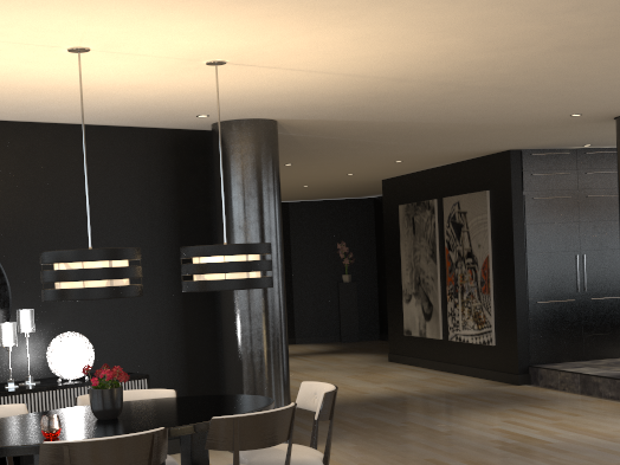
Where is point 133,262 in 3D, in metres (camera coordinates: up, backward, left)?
(-0.24, -8.48, 1.45)

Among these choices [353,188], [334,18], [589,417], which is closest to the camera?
[334,18]

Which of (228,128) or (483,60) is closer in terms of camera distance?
(483,60)

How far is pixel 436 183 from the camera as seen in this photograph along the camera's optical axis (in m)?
14.2

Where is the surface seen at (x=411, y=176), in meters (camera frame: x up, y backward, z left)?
(0.77, -14.88, -1.41)

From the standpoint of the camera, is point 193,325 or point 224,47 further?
point 193,325

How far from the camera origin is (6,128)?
7.81 m

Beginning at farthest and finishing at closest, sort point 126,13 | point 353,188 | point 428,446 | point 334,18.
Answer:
point 353,188 → point 428,446 → point 334,18 → point 126,13

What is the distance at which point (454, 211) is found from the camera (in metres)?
13.6

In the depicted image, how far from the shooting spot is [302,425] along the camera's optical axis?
32.5 ft

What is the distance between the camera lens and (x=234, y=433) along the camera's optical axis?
516 cm

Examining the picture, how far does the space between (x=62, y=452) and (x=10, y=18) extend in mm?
1996

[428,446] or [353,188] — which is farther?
[353,188]

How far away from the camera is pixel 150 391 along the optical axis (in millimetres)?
6469

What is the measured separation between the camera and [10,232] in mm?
7772

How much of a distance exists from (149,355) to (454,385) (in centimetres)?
512

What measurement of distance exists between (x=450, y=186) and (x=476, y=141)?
2.53 meters

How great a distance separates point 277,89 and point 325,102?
31.2 inches

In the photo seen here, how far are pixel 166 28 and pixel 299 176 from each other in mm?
9323

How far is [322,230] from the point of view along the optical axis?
20.1m

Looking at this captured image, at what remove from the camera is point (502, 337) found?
496 inches

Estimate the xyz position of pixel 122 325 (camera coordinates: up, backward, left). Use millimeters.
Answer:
(-756, -8368, 1521)

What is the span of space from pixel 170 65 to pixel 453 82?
7.12ft
